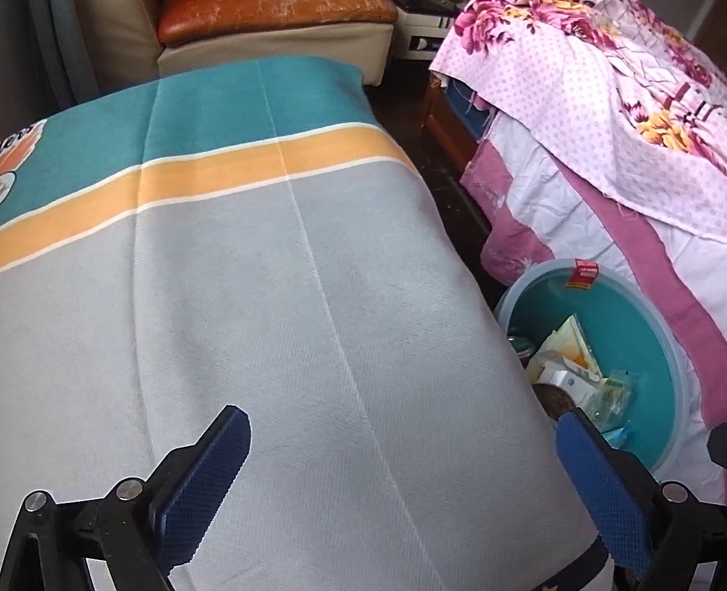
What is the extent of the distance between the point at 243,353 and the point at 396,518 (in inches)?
4.62

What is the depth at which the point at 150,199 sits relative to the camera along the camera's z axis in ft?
0.803

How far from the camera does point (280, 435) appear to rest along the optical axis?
0.180 m

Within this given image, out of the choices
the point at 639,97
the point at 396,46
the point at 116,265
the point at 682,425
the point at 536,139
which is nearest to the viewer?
the point at 116,265

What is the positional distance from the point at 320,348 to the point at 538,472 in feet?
0.466

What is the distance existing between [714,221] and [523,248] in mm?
328

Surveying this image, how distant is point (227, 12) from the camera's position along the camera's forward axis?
0.698 m

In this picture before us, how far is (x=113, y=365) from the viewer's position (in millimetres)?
184

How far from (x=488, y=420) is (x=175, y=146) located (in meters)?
0.314

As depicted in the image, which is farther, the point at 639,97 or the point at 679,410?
the point at 639,97

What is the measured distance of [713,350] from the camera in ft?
0.944

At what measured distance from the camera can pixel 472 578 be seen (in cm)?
14.8

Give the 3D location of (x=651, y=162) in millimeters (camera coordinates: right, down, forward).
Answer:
(304, -148, 303)

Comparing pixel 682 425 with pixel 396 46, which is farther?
pixel 396 46

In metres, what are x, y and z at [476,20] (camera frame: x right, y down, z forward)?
(0.189, -0.498, 0.530)

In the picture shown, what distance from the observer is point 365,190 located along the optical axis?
270 millimetres

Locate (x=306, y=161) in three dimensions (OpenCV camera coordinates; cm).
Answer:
(-4.6, -10.4, 28.2)

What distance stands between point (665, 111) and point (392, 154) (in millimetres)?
376

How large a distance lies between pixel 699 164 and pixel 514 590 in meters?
0.423

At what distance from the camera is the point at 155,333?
0.647 ft

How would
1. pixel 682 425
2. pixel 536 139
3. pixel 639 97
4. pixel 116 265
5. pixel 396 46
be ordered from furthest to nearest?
pixel 396 46 > pixel 536 139 > pixel 639 97 > pixel 682 425 > pixel 116 265

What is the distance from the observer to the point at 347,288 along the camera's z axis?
0.748 feet
